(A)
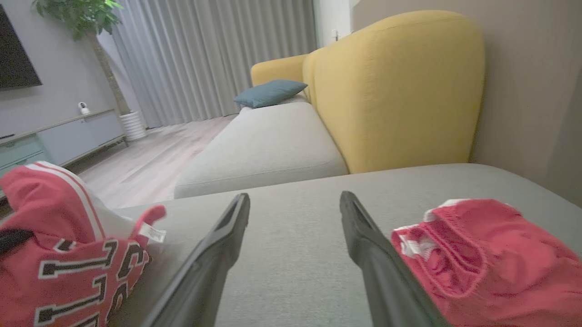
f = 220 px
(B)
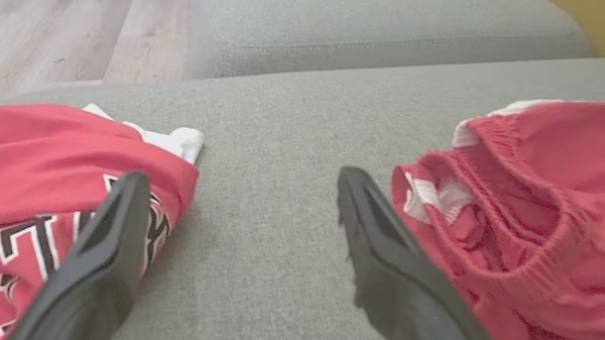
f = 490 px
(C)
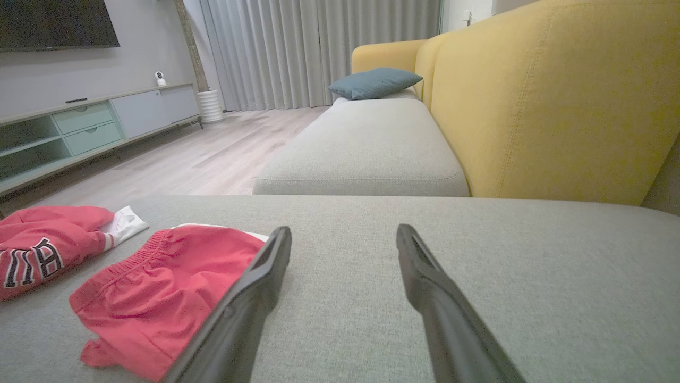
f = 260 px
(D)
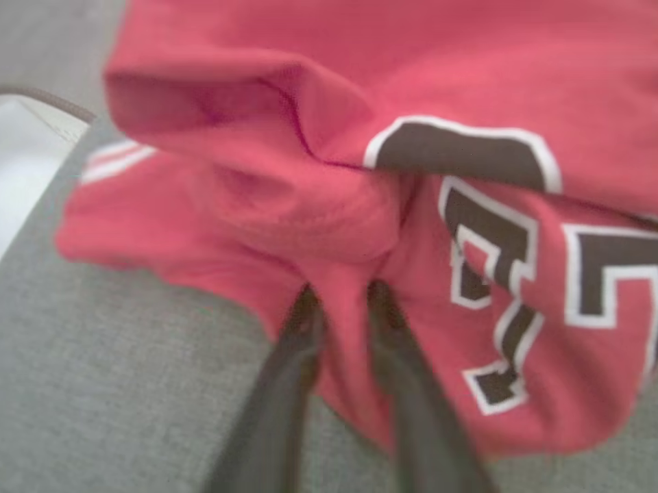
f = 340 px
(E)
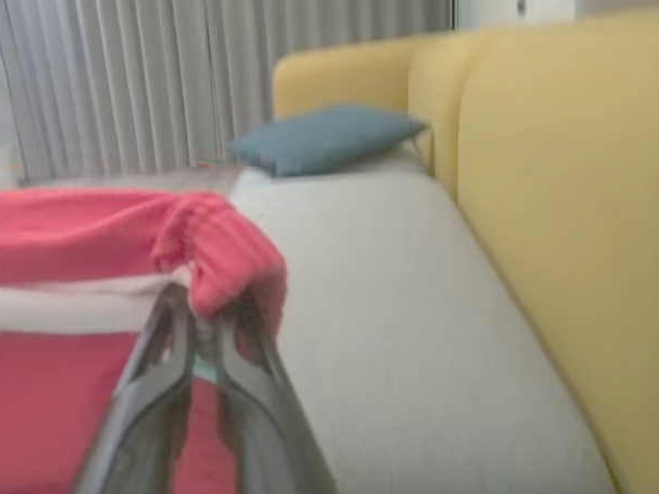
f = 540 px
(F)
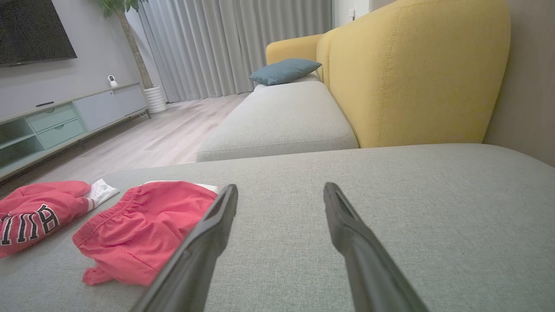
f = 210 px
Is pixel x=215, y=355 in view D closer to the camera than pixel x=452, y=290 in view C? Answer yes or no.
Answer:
no
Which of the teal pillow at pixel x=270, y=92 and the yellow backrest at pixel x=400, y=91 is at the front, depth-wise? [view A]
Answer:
the yellow backrest
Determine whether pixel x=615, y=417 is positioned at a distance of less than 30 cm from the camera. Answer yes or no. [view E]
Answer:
no
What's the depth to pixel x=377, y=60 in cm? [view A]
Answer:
~49.5 cm
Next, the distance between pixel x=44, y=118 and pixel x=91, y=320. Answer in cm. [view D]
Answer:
~42.7 cm
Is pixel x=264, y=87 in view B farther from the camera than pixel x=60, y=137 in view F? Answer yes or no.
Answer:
no
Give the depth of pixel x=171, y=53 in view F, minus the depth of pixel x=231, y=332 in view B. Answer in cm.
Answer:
332.3 cm
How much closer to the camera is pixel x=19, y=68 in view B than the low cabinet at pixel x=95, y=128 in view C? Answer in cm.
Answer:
60.4 cm
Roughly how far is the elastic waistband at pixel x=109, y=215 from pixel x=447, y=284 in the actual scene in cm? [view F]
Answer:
~39.8 cm
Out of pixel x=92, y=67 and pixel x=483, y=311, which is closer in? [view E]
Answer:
pixel x=483, y=311
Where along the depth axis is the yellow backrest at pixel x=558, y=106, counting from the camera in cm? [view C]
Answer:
~42.7 cm
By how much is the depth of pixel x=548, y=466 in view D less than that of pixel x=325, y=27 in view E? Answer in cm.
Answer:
334.2 cm
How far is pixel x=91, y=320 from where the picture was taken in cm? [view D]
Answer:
~10.8 cm
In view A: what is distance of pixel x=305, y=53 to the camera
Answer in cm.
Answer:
~336.7 cm
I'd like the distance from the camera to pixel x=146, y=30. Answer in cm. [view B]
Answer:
~154.1 cm
